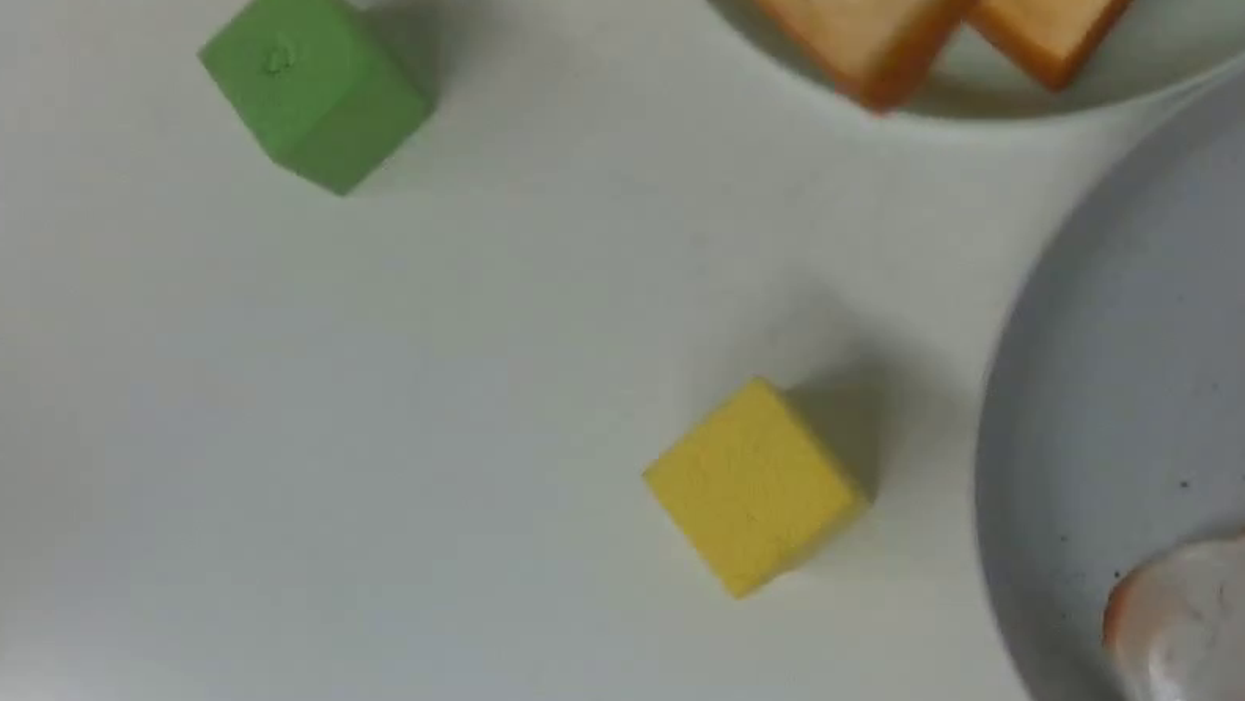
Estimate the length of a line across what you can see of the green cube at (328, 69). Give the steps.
Actual span ~ 3.8 cm
Endpoints: (258, 138), (369, 30)
Span in the image = sqrt((369 - 258)**2 + (138 - 30)**2) = 155 px
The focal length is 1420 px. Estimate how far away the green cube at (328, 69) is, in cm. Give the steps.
Depth = focal length * actual span / span in the image = 1420 * 3.8 / 155 = 34.8 cm
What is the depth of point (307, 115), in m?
0.347
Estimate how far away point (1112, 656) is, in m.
0.322
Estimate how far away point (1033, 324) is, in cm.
31.9
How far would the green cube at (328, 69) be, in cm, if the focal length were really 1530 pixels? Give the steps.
Depth = focal length * actual span / span in the image = 1530 * 3.8 / 155 = 37.5 cm
